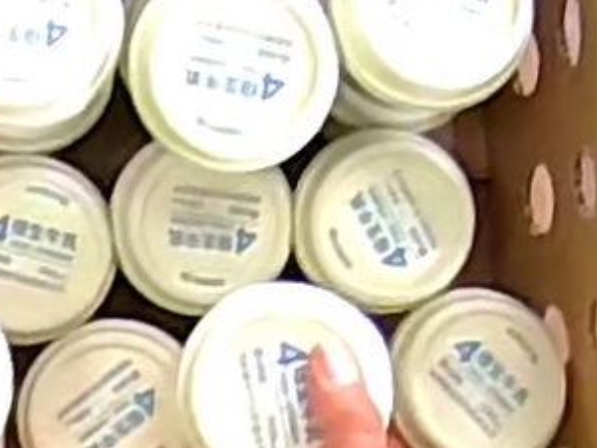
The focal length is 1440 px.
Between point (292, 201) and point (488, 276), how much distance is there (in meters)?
0.129

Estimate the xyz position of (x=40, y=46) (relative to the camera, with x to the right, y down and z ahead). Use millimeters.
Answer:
(-88, -60, 482)

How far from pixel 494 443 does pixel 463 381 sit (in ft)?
0.085

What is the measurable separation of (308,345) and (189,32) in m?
0.113

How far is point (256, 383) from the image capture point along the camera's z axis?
47.9 cm

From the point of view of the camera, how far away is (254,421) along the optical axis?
478mm

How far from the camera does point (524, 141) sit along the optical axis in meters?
0.610

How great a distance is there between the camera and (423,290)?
56.2cm

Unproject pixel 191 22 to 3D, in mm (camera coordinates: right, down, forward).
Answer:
(-36, -68, 483)

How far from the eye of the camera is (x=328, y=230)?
553mm

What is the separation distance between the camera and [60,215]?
1.778ft

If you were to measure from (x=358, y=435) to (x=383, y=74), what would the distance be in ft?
0.413

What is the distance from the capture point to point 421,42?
0.498 meters

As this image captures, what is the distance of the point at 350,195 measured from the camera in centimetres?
55.4

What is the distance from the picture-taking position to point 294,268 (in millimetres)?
571

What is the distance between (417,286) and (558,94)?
9.5 centimetres

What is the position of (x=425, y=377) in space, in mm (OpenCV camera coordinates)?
(48, 59, 555)
